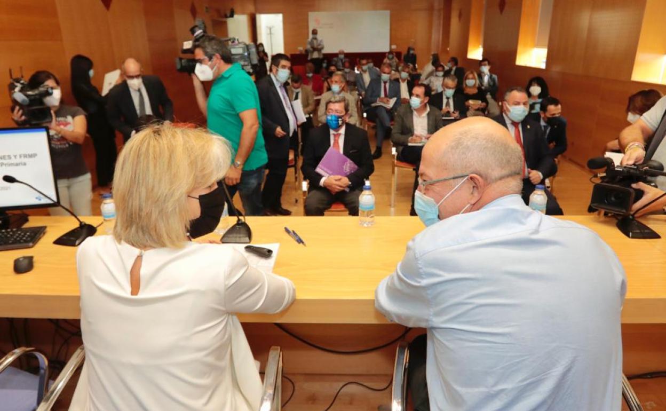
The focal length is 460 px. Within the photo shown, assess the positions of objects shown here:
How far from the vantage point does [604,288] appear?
100 cm

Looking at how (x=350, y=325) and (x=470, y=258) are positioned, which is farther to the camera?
(x=350, y=325)

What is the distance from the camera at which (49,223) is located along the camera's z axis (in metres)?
2.27

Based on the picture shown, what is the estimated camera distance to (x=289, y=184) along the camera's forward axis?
5629 millimetres

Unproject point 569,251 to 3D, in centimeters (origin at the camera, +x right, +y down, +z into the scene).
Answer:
(53, 10, 102)

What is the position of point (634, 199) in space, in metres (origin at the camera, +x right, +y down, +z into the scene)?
(1.34, -0.02, 2.03)

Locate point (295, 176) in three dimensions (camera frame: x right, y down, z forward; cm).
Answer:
(-42, -32, 507)

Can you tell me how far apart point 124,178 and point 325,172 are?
2.33m

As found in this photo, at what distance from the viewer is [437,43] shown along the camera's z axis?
14.8 metres

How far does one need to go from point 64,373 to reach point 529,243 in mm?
1359

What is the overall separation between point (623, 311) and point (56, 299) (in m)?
1.93

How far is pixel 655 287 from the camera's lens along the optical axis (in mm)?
1556

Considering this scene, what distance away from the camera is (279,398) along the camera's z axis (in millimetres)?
1459

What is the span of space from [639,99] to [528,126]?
4.55ft

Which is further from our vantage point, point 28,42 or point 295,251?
point 28,42

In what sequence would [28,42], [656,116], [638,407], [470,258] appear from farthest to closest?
[28,42], [656,116], [638,407], [470,258]

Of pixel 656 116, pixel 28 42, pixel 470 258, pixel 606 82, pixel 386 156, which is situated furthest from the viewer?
pixel 386 156

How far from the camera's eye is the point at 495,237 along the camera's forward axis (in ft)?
3.39

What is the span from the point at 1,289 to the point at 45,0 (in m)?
4.19

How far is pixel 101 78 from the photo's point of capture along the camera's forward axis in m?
5.62

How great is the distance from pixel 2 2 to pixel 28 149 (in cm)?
292

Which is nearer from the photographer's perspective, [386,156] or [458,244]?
[458,244]

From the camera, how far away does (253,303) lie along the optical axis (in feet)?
4.18
